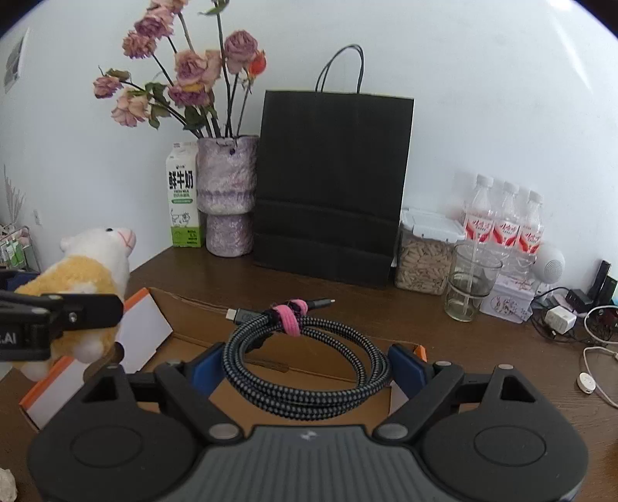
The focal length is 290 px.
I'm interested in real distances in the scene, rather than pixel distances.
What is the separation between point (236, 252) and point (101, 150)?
0.625 metres

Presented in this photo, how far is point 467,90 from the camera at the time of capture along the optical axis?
38.7 cm

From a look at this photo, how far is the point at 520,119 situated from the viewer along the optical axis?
1.223 feet

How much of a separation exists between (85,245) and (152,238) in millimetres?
680

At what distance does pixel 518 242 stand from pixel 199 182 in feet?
2.053

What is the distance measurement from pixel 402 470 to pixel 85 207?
1154mm

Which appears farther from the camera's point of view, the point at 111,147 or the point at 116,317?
the point at 111,147

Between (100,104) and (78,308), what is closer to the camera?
(78,308)

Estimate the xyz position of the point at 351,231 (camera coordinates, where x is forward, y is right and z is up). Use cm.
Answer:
(46.8, 6.9, 7.8)

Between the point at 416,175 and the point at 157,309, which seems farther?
the point at 416,175

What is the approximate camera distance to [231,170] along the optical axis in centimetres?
47.5

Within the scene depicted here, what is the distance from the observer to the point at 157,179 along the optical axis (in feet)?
2.141

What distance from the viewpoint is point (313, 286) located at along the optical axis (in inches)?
19.35

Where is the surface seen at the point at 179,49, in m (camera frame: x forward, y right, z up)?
(0.468, -0.313, 0.550)

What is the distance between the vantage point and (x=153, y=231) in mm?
736

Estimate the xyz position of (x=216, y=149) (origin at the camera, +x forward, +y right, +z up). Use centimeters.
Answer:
(45.2, -16.5, 22.8)

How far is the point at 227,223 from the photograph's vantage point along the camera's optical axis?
536 mm

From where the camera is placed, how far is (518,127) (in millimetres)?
382

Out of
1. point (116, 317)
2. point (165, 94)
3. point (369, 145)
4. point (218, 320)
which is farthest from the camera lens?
point (165, 94)

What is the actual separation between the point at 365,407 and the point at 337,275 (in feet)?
0.890

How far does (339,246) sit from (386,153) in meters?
0.175

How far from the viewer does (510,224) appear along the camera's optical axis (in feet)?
1.431

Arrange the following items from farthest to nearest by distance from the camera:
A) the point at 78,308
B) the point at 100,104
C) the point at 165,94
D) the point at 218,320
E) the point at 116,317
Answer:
the point at 100,104
the point at 165,94
the point at 218,320
the point at 116,317
the point at 78,308
